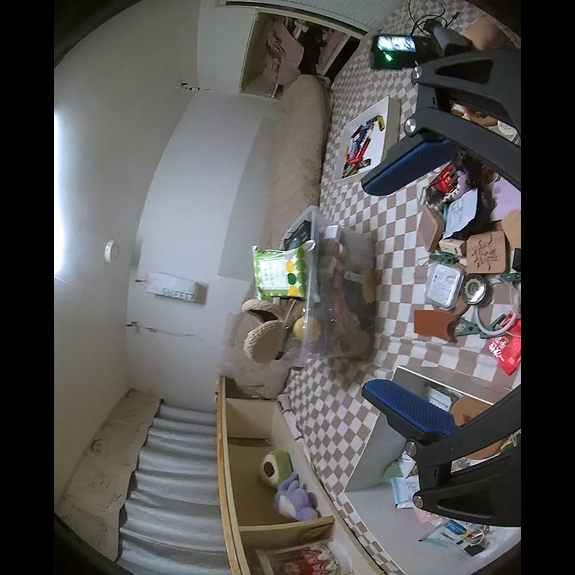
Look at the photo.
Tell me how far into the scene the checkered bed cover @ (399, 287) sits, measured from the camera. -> 461 mm
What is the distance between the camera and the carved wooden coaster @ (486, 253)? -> 243 mm
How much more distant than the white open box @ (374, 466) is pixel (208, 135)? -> 851 mm
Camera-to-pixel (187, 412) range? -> 1091 mm
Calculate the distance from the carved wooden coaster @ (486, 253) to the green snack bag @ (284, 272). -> 398 mm
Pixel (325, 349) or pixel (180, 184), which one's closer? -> pixel (325, 349)
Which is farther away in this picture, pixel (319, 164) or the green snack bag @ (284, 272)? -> pixel (319, 164)
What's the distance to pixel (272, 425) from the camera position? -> 973 mm
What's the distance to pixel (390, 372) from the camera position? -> 427 mm
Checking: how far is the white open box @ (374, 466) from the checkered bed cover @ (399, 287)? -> 377 mm
